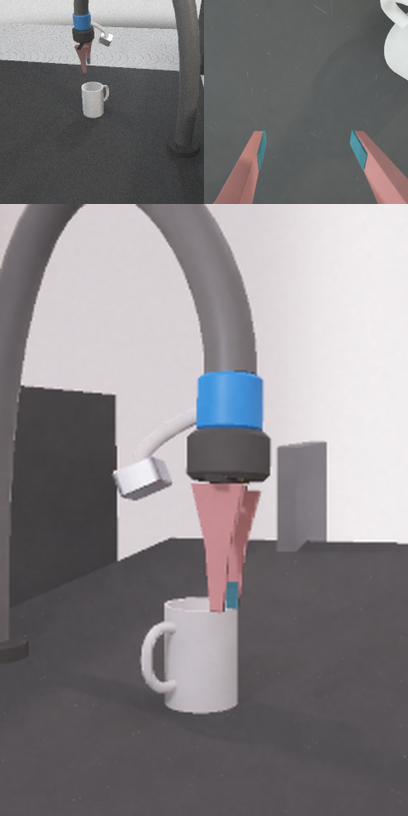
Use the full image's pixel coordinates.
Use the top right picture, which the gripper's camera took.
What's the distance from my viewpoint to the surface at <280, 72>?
about 21.4 centimeters

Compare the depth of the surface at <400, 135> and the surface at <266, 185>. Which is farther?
the surface at <266, 185>

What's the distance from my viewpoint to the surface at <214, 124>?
about 25.1 centimeters

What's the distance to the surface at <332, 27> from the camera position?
about 19.2 centimeters

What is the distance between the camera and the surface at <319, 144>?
about 25.2 centimeters

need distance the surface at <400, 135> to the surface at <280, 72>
about 17.2 centimeters

